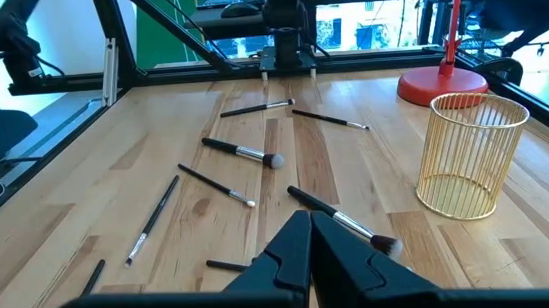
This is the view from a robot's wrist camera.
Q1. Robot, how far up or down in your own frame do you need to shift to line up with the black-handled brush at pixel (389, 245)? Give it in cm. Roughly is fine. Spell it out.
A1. Eleven centimetres down.

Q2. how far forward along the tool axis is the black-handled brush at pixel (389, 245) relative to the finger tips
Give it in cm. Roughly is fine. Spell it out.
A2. Fourteen centimetres.

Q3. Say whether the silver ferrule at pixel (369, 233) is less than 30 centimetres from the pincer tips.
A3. Yes.

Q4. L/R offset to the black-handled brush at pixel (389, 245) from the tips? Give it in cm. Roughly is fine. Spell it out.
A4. Eight centimetres to the right.

